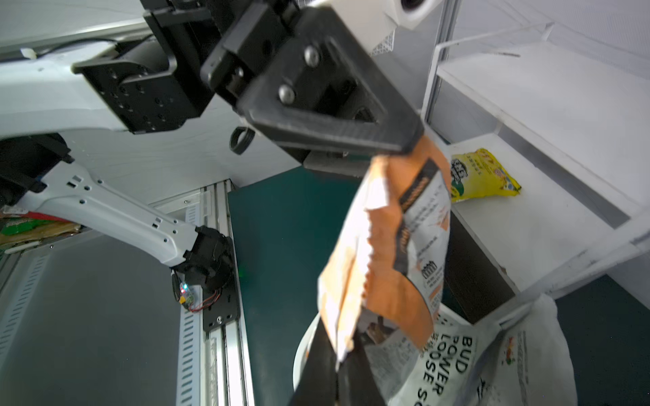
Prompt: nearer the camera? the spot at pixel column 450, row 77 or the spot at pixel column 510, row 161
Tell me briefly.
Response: The spot at pixel column 450, row 77 is nearer the lens.

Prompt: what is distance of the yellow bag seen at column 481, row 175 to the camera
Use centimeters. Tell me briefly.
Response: Maybe 40.1cm.

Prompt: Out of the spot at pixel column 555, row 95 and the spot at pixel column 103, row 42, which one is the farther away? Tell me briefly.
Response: It's the spot at pixel column 555, row 95.

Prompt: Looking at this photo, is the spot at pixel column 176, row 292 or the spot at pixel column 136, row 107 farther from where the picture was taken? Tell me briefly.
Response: My answer is the spot at pixel column 176, row 292.

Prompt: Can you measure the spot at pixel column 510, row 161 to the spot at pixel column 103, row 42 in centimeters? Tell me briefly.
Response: approx 64.1cm

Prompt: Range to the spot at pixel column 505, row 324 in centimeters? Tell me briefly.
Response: The camera is 27.9cm from the spot at pixel column 505, row 324.

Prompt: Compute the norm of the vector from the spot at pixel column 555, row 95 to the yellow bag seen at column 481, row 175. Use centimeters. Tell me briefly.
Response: ~14.4cm

